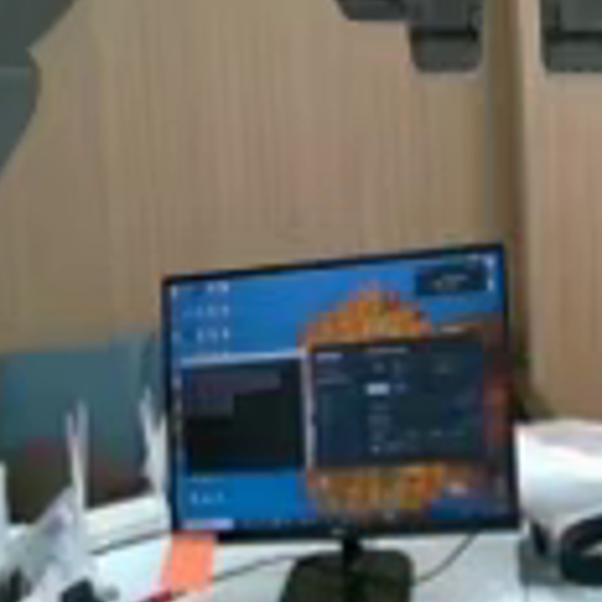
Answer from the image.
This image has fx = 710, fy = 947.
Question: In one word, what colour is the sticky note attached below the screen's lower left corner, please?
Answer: Orange

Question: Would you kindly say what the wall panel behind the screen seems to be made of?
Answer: It seems to be made of wood or a wood-look laminate.

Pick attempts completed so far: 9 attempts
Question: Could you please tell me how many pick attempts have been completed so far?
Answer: So far, 9 pick attempts have been completed.

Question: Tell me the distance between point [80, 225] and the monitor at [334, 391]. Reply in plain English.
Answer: A straight line from point [80, 225] to the monitor at [334, 391] would be 6.5 feet long.

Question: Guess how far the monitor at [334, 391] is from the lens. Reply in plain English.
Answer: Looking through the camera, the monitor at [334, 391] is about 3.6 feet away.

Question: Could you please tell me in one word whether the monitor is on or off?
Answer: On

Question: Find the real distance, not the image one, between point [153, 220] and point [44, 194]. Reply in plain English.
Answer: The distance separating point [153, 220] and point [44, 194] is roughly 1.4 feet.

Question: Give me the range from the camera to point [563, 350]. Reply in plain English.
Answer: In this image, the depth of point [563, 350] is roughly 8.2 feet.

